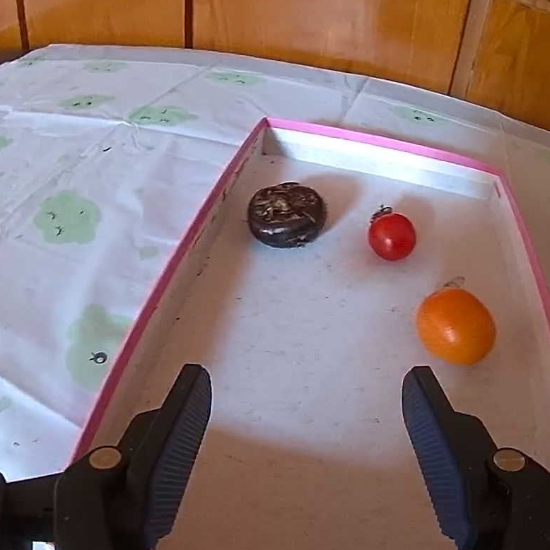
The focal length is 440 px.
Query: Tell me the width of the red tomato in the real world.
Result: 0.028 meters
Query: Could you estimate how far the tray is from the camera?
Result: 0.142 meters
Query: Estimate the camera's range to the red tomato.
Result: 0.242 meters
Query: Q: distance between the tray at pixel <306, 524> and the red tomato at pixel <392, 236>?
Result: 0.158 meters
